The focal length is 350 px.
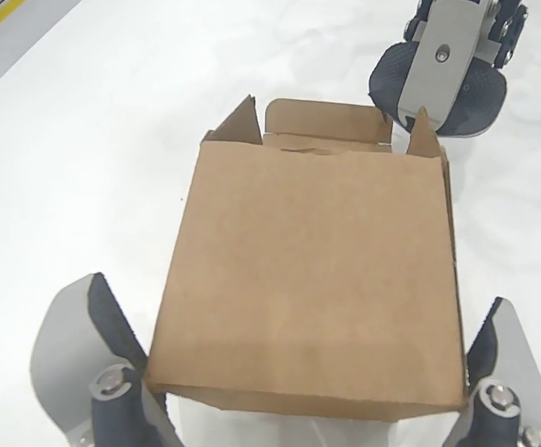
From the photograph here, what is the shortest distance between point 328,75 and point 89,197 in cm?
18.0

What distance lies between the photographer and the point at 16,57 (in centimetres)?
149.8

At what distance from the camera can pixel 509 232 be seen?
18.5cm

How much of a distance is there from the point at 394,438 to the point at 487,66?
6.59 inches

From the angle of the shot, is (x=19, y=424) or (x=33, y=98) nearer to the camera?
(x=19, y=424)

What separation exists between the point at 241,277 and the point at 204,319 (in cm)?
1.5

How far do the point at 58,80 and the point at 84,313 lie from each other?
26.3cm

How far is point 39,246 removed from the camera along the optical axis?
0.21 m

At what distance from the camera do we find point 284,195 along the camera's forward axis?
115 millimetres

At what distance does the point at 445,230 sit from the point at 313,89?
185 millimetres

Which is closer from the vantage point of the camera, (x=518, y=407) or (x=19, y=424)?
(x=518, y=407)

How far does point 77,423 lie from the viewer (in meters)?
0.08

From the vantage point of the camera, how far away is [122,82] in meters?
0.28

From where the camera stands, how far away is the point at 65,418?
7.8 centimetres

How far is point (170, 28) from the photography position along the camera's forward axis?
12.36 inches

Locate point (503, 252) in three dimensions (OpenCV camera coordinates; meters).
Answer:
(0.129, 0.014, 0.178)

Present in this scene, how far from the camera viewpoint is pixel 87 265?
20.1 cm

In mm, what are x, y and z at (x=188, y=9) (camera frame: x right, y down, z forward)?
(-67, -177, 326)

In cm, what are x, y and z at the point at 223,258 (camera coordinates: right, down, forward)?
(-1.4, 1.0, 10.5)

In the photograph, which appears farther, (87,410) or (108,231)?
(108,231)

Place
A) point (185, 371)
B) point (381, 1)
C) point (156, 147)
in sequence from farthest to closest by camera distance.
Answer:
point (381, 1) → point (156, 147) → point (185, 371)

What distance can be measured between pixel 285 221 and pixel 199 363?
0.05 metres

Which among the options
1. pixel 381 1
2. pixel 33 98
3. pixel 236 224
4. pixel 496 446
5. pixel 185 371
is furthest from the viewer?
pixel 381 1
